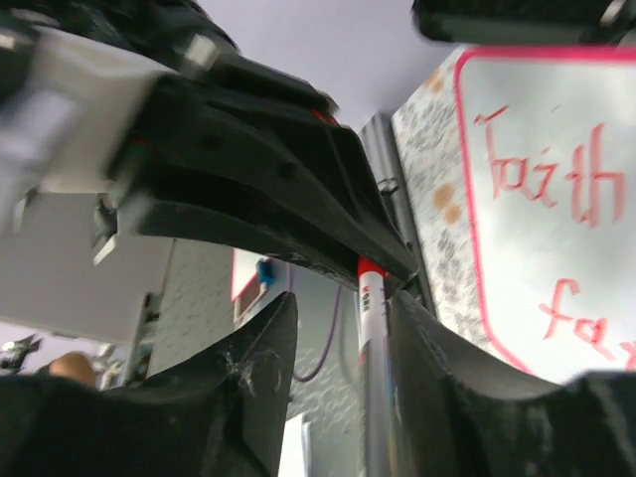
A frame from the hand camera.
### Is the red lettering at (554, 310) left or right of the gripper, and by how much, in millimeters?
Right by 154 mm.

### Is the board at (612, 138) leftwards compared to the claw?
No.

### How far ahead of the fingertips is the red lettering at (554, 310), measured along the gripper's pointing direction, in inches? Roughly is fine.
Around 3 in.

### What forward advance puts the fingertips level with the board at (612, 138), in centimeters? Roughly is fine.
Around 10 cm.

